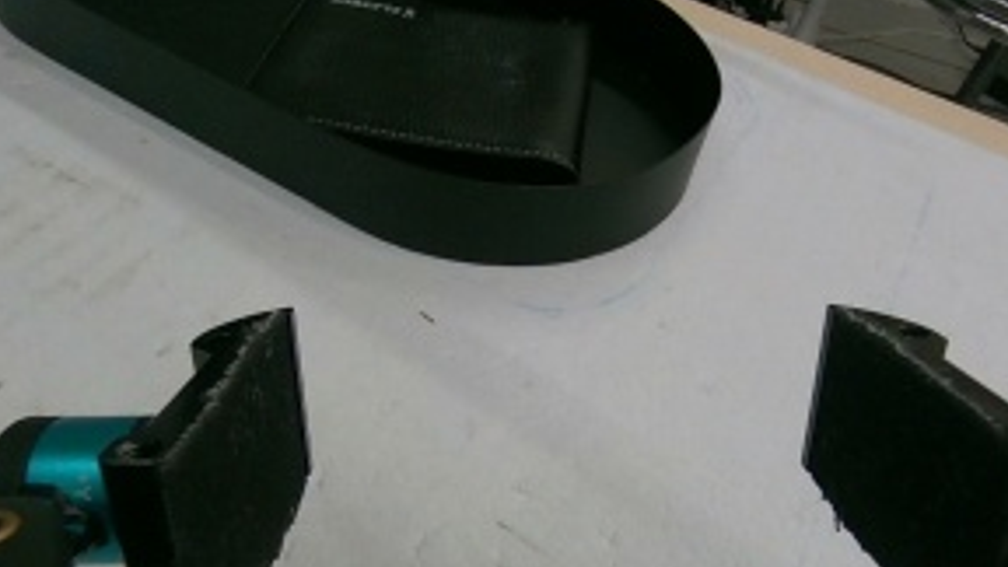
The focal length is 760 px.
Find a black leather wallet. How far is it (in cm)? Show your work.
Pixel: (453, 85)
Edge pixels: (271, 47), (583, 112)
Size in pixels = √((583 − 271)² + (112 − 47)²) = 319 px
Actual size ≈ 11.1 cm
Depth = focal length × actual size ÷ size in pixels = 760 × 11.1 ÷ 319 = 26.4 cm
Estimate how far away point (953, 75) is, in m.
1.743
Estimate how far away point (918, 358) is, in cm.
8.9
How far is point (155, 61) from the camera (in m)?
0.233
